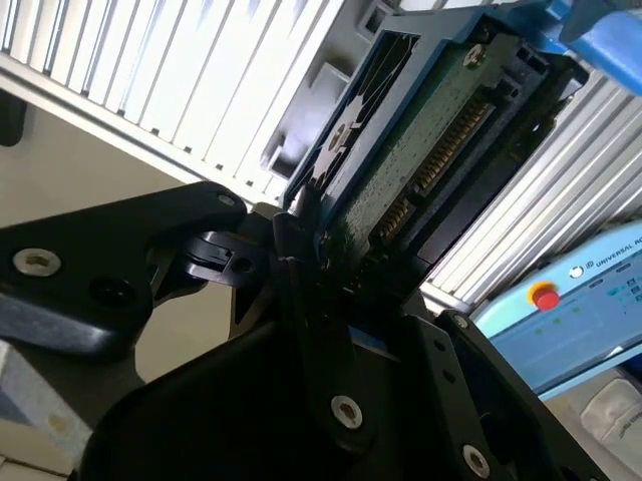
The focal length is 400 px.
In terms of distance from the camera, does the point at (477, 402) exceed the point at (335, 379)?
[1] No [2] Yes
[2]
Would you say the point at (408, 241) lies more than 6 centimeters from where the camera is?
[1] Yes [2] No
[1]
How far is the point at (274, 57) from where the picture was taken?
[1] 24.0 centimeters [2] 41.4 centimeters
[2]
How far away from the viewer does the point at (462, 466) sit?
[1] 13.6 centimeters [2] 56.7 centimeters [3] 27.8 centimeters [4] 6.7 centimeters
[4]
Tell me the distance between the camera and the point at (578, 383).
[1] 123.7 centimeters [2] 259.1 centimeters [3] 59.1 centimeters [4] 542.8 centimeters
[3]
